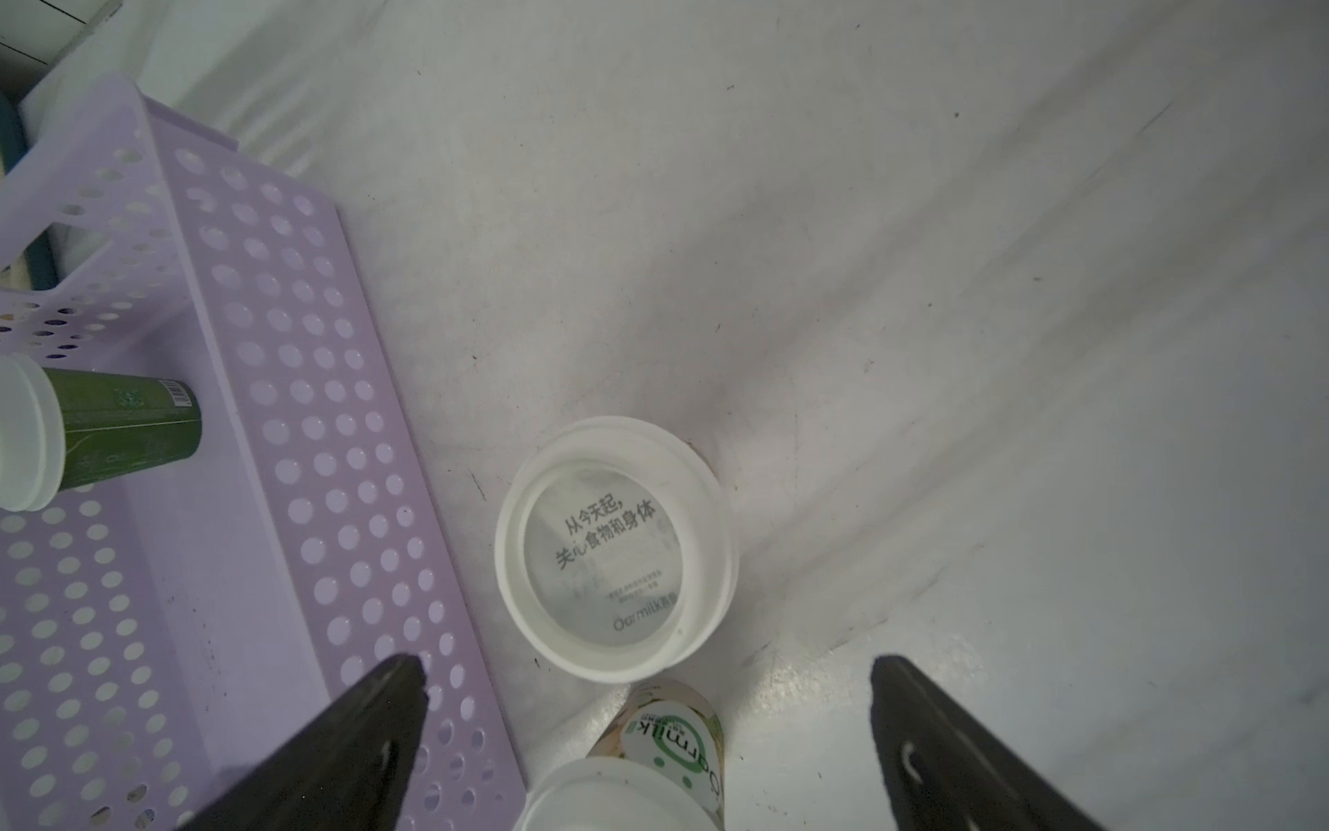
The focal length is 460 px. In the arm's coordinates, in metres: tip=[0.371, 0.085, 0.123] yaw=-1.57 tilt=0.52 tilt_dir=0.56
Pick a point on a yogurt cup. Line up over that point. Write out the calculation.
Yogurt cup: pixel (616, 561)
Going straight down, the gripper lands at: (682, 615)
Error right in the image ≈ -0.023 m
Error up in the image ≈ 0.009 m
Image right, in the arm's axes = (cos(yaw), sin(yaw)) = (cos(-1.57), sin(-1.57)) = (0.001, -1.000)
Image up, in the arm's axes = (-sin(yaw), cos(yaw)) = (1.000, 0.001)
Move = error right * image right + error up * image up = -0.023 * (0.001, -1.000) + 0.009 * (1.000, 0.001) = (0.009, 0.023) m
New position = tip + move = (0.371, 0.085) + (0.009, 0.023) = (0.380, 0.108) m
Distance to move = sqrt(0.009^2 + 0.023^2) = 0.025 m
Lined up before the move (within 0.02 m)? 0.025 >= 0.02, so no
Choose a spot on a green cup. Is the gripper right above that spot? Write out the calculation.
Green cup: pixel (131, 428)
Going straight down, the gripper lands at: (682, 615)
Error right in the image ≈ -0.312 m
Error up in the image ≈ 0.037 m
Image right, in the arm's axes = (cos(yaw), sin(yaw)) = (cos(-1.57), sin(-1.57)) = (0.001, -1.000)
Image up, in the arm's axes = (-sin(yaw), cos(yaw)) = (1.000, 0.001)
Move = error right * image right + error up * image up = -0.312 * (0.001, -1.000) + 0.037 * (1.000, 0.001) = (0.037, 0.312) m
New position = tip + move = (0.371, 0.085) + (0.037, 0.312) = (0.408, 0.397) m
Distance to move = sqrt(0.037^2 + 0.312^2) = 0.314 m
Lined up (within 0.02 m)? 0.314 >= 0.02, so no
